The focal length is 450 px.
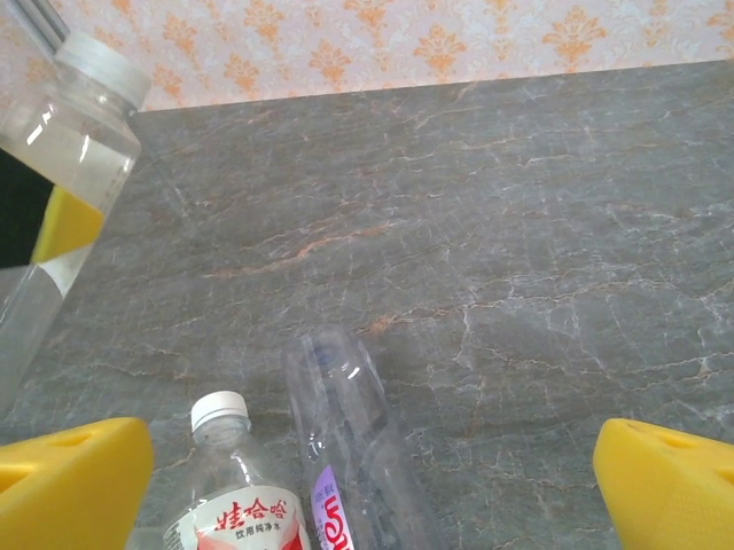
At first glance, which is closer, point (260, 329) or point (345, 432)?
point (345, 432)

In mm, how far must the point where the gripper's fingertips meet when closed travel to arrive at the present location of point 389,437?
181

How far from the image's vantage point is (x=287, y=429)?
289mm

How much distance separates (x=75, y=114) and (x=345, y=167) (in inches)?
11.58

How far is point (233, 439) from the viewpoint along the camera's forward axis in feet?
0.796

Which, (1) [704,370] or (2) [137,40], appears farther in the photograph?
(2) [137,40]

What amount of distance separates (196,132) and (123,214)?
16.7cm

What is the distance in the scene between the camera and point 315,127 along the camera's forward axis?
0.539 metres

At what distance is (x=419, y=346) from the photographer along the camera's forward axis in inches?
11.98

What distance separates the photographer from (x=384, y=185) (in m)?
0.431

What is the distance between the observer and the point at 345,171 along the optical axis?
1.517ft

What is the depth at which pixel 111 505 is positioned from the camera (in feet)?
0.266

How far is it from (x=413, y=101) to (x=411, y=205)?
0.185m

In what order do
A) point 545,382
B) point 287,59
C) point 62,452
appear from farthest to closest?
point 287,59 > point 545,382 > point 62,452

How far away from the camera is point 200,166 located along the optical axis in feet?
1.805

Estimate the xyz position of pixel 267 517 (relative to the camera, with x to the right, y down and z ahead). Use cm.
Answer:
(-4.7, 11.1, 20.0)

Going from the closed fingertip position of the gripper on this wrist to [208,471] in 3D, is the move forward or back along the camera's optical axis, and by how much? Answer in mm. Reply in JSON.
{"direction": "forward", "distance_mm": 128}

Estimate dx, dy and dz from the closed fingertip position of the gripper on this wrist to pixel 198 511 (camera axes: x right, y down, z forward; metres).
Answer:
(-0.079, 0.074, 0.108)

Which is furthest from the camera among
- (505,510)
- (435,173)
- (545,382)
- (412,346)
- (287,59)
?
(287,59)

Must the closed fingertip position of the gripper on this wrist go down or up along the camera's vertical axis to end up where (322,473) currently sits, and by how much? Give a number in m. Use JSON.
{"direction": "down", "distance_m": 0.061}

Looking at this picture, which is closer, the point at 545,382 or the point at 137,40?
the point at 545,382

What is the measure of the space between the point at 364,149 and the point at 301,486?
340 mm

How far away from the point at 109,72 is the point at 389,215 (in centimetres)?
24.4

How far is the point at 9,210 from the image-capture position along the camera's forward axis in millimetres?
181

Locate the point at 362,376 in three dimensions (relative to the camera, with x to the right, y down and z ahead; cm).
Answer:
(-0.5, 6.6, 28.1)

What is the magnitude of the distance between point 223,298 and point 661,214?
35.0cm

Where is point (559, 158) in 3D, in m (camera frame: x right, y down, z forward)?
(0.165, -0.099, 0.392)
